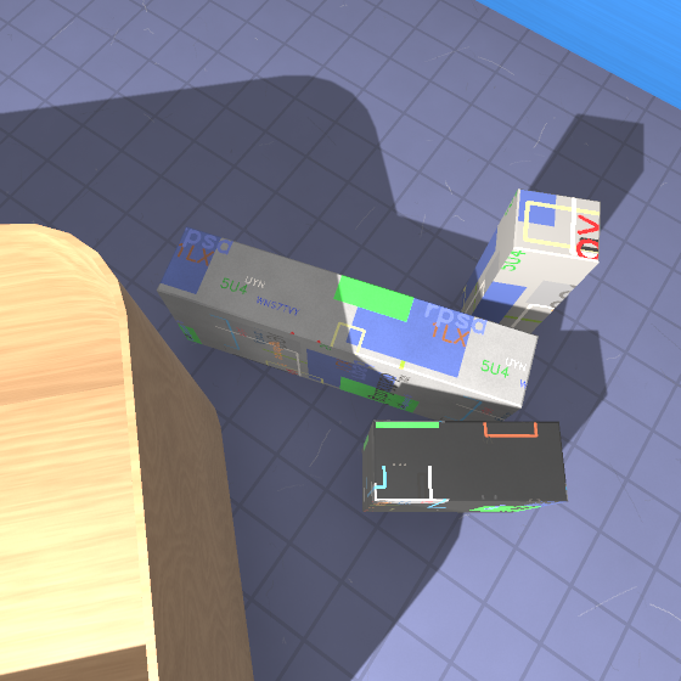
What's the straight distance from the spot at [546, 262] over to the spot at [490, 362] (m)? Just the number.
0.050
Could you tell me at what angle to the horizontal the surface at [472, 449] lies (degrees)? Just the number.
0
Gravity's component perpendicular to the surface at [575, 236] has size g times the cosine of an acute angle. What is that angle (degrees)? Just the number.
0
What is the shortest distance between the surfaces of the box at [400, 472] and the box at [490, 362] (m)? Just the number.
0.008
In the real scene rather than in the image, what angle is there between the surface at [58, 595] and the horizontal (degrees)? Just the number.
0
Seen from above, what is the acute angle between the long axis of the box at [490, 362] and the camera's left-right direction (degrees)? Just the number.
18
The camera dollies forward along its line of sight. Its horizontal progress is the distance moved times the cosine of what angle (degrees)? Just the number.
71
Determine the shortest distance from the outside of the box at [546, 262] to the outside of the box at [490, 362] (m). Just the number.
0.017
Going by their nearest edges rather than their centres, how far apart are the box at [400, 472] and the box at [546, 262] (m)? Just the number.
0.061
